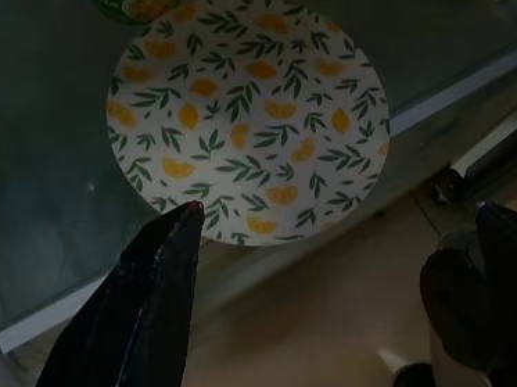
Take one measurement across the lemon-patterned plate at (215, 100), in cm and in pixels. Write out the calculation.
Real size ≈ 13.6 cm
Edge pixels: (125, 51), (372, 185)
Size in the image = √((372 - 125)² + (185 - 51)²) = 281 px
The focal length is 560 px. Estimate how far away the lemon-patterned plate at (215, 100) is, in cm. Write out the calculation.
Distance = focal length · real size / size in the image = 560 · 13.6 / 281 = 27.1 cm
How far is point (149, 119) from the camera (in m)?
0.261
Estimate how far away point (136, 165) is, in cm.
25.0
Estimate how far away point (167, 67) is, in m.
0.272
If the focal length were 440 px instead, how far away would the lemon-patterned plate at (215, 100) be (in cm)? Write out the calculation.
Distance = focal length · real size / size in the image = 440 · 13.6 / 281 = 21.3 cm
